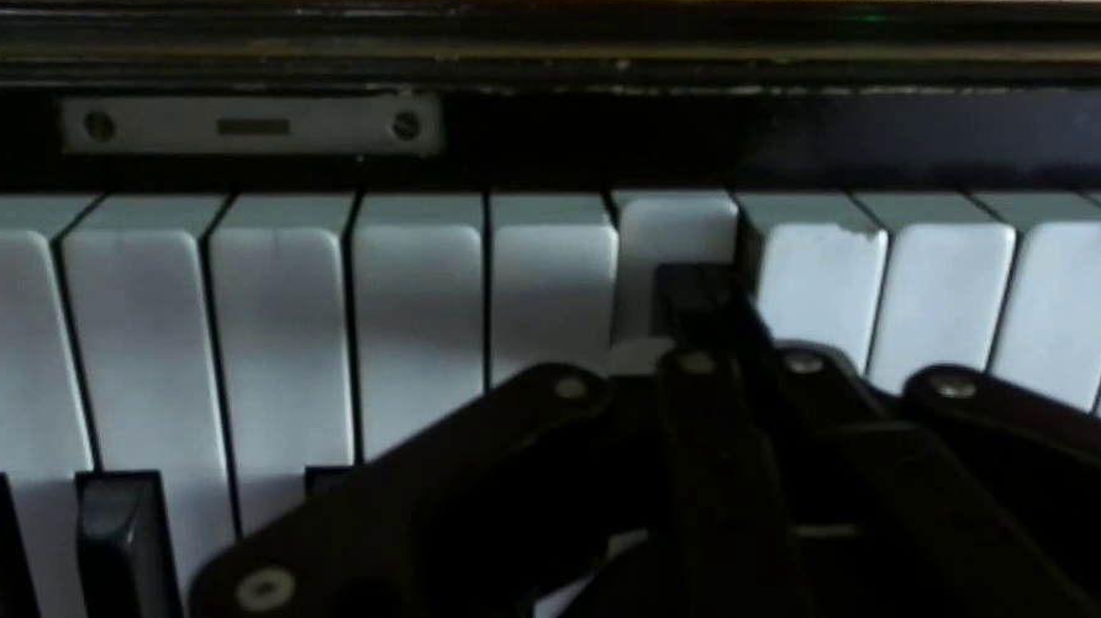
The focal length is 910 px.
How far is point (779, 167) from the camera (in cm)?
17.5
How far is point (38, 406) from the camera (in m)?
0.161
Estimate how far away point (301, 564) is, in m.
0.088
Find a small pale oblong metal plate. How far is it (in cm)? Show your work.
Location: (390, 123)
Edge pixels: (62, 125), (442, 125)
Span in pixels = 442 − 62 = 380 px
Physical span ≈ 6.8 cm
Distance from the camera = focal length × physical span ÷ span in pixels = 910 × 6.8 ÷ 380 = 16.3 cm
